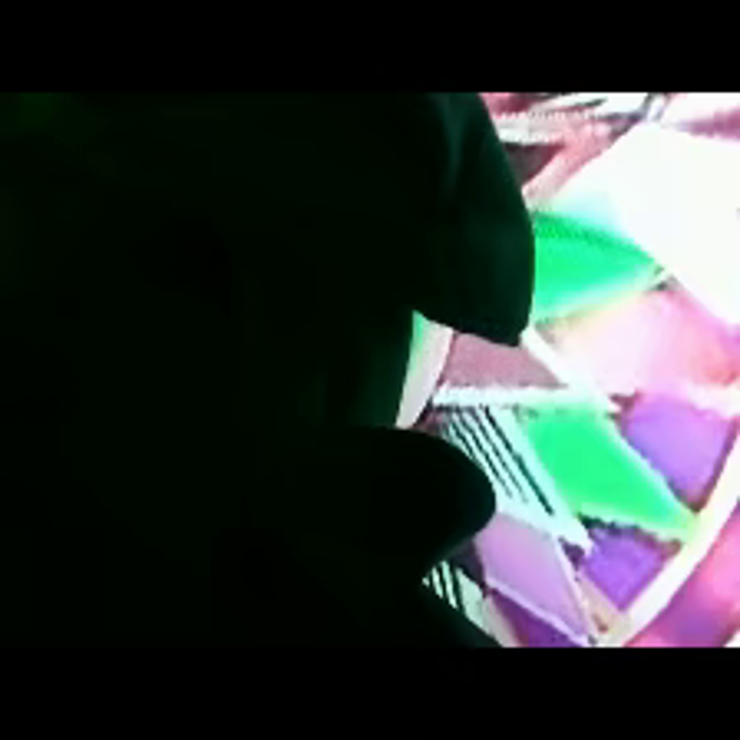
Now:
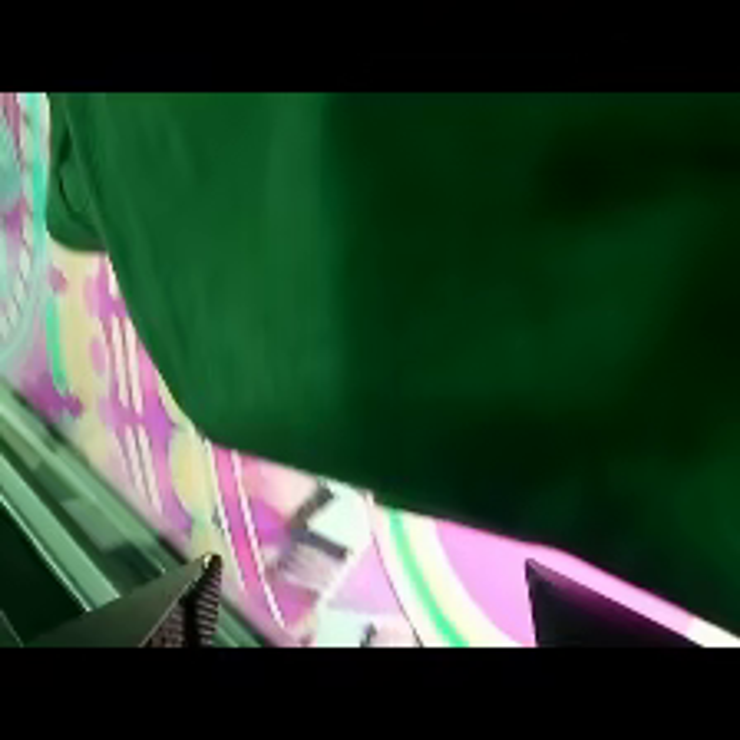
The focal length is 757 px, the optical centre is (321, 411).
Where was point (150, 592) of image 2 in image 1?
on the gripper
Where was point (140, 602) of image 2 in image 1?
on the gripper
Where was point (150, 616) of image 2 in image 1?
on the gripper
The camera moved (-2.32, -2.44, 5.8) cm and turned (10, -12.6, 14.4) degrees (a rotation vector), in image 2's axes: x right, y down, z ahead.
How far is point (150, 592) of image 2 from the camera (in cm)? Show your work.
In image 1: it moves with the camera, so can't triangulate
Estimated depth ≈ 16.4 cm
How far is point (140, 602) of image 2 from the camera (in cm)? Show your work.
In image 1: it moves with the camera, so can't triangulate
Estimated depth ≈ 15.7 cm
